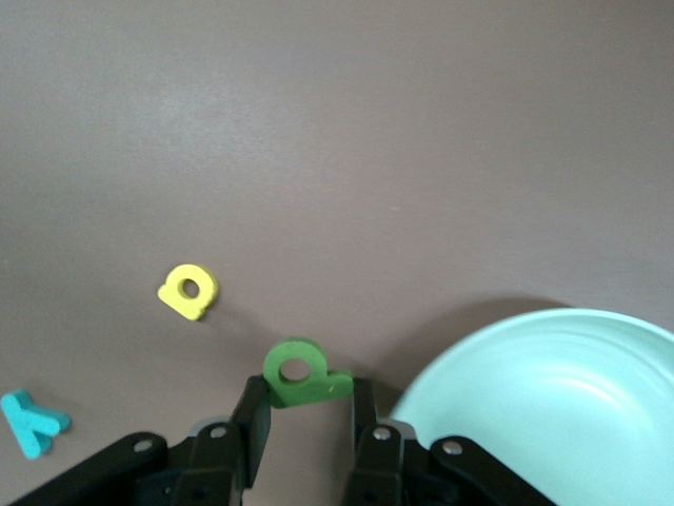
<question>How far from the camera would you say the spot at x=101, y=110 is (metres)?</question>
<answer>0.213 m</answer>
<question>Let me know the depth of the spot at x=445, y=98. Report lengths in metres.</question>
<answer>0.217 m</answer>
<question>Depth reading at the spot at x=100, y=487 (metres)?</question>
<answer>0.095 m</answer>
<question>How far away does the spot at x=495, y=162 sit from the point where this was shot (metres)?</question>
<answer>0.217 m</answer>
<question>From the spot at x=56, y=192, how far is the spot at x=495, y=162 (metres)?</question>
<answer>0.233 m</answer>
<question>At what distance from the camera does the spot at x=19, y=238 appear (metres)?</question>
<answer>0.212 m</answer>
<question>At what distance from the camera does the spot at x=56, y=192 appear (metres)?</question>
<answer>0.213 m</answer>
